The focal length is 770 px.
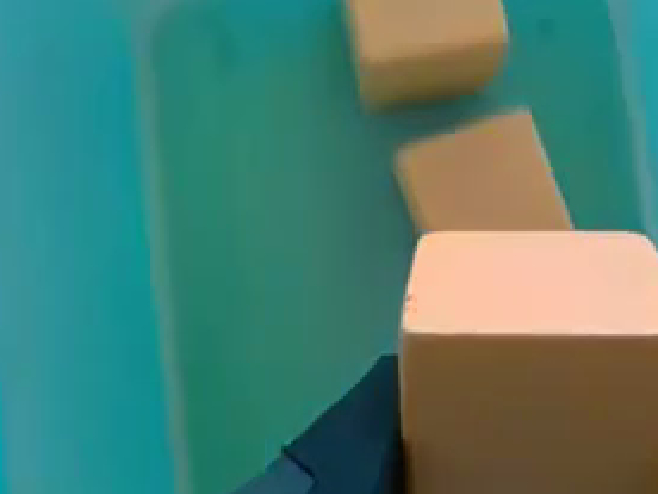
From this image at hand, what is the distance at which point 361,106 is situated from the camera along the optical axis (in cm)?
18.3

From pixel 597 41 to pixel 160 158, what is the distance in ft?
0.353

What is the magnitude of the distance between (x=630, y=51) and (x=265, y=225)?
9.8 cm

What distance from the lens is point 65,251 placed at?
181mm

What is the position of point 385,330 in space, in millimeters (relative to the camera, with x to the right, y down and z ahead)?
(13, 19, 176)

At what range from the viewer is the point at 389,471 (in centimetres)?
7.3

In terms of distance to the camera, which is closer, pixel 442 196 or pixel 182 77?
pixel 442 196

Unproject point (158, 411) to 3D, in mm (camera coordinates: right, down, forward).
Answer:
(-36, 36, 175)

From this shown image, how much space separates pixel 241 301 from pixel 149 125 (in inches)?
1.78

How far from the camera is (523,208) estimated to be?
0.527 ft

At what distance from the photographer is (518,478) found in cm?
7.8

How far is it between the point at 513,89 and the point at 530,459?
0.408ft

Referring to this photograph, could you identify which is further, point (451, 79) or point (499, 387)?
point (451, 79)

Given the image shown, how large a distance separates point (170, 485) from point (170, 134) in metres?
0.077

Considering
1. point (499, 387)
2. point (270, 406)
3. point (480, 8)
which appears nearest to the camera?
point (499, 387)

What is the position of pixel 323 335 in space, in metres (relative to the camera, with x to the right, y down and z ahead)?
(-0.001, 0.020, 0.176)

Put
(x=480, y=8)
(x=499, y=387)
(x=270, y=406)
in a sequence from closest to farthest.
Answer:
(x=499, y=387), (x=480, y=8), (x=270, y=406)

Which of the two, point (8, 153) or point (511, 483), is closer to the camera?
point (511, 483)

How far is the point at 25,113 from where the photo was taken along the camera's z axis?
7.30 inches

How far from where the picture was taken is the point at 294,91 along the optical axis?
18.5 centimetres

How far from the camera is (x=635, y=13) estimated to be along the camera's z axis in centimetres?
18.4

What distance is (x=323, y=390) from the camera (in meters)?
0.174

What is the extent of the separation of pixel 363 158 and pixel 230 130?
1.22 inches
